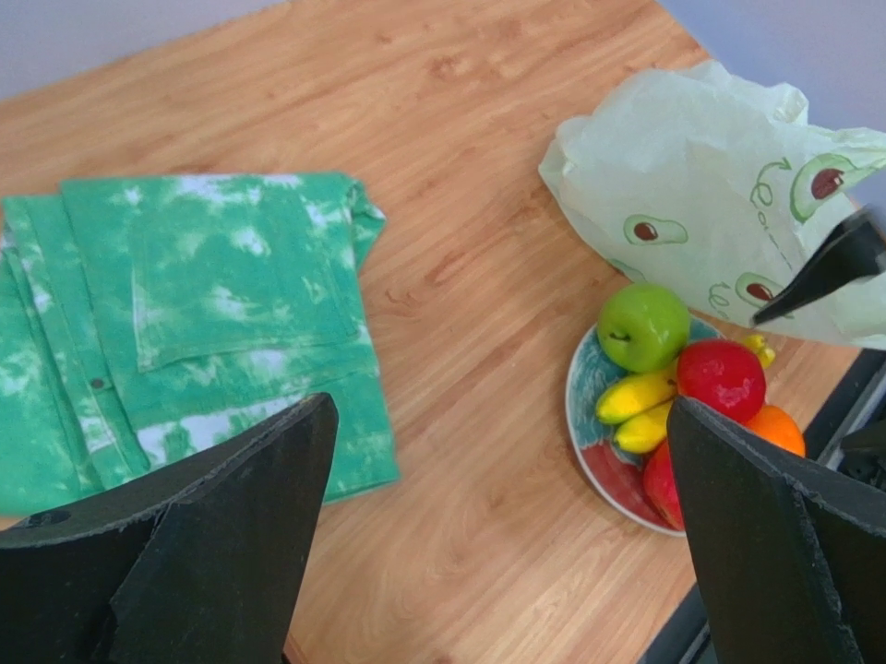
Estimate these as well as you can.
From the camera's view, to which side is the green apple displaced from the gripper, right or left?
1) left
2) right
2

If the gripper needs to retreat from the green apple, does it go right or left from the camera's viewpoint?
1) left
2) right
1

